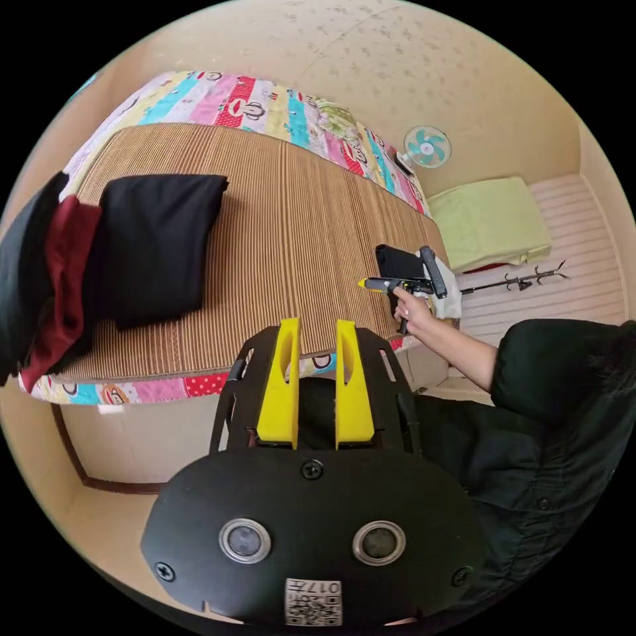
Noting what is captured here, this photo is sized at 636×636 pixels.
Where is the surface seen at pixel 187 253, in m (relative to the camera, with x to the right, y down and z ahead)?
(-0.262, -0.140, 0.290)

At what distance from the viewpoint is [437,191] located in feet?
5.489

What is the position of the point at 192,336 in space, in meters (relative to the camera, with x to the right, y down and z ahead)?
(-0.284, 0.026, 0.350)

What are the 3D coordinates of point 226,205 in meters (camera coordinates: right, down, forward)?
(-0.252, -0.316, 0.392)

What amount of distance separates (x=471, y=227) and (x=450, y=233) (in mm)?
276

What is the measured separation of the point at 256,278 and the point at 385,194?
881 millimetres

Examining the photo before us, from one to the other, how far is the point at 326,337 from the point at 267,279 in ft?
0.738

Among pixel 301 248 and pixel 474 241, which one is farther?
pixel 474 241

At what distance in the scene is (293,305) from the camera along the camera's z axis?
47.9cm

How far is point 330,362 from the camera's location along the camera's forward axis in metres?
0.519

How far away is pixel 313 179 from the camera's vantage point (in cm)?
56.6

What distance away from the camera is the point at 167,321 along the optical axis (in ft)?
1.059

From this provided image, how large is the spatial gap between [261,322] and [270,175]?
0.473 meters

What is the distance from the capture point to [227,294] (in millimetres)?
396

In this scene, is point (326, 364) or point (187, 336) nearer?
point (187, 336)

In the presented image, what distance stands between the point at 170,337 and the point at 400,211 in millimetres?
1177

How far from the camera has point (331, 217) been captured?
1.946 ft

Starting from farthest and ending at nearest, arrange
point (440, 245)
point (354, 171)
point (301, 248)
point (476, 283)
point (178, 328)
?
point (476, 283) > point (440, 245) > point (354, 171) > point (301, 248) > point (178, 328)

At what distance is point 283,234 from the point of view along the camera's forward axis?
48.2 cm

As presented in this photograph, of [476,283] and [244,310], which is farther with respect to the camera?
[476,283]

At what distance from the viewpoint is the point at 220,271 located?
387 millimetres

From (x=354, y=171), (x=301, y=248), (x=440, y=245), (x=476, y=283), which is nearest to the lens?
(x=301, y=248)

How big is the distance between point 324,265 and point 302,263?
0.080 metres
